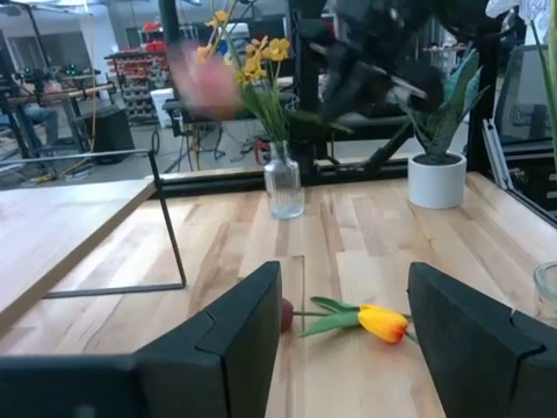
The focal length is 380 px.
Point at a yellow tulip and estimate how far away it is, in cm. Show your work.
Location: (384, 323)
Edges: (359, 316), (405, 331)
Size in pixels = √((405 − 359)² + (331 − 316)²) = 48 px
True size ≈ 5.0 cm
Distance = focal length × true size / size in pixels = 380 × 5.0 / 48 = 39.6 cm
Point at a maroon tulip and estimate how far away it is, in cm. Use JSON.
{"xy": [289, 314], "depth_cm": 40.8}
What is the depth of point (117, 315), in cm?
46.4
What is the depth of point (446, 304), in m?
0.082
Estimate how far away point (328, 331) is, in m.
0.408
